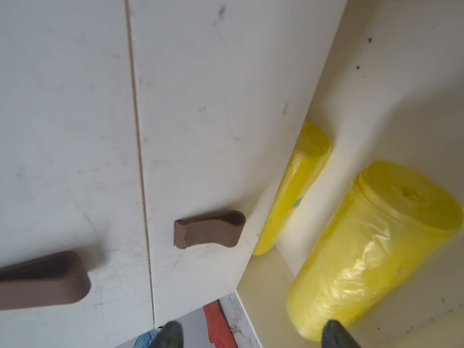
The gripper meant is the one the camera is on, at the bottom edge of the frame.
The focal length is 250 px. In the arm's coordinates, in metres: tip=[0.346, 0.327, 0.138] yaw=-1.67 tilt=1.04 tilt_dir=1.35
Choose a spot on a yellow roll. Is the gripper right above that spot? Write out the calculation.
Yellow roll: pixel (398, 216)
Where the gripper would land: (372, 270)
Error right in the picture ≈ 0.006 m
Error up in the picture ≈ 0.032 m
Picture right, in the arm's axes = (cos(yaw), sin(yaw)) = (cos(-1.67), sin(-1.67)) = (-0.099, -0.995)
Picture up, in the arm's axes = (-sin(yaw), cos(yaw)) = (0.995, -0.099)
Move = error right · picture right + error up · picture up = 0.006 · (-0.099, -0.995) + 0.032 · (0.995, -0.099) = (0.031, -0.009) m
Goal = tip + move = (0.346, 0.327) + (0.031, -0.009) = (0.377, 0.318) m
Length of the move = √(0.031² + (-0.009)²) = 0.032 m
Lined up (within 0.02 m)? 0.032 ≥ 0.02, so no
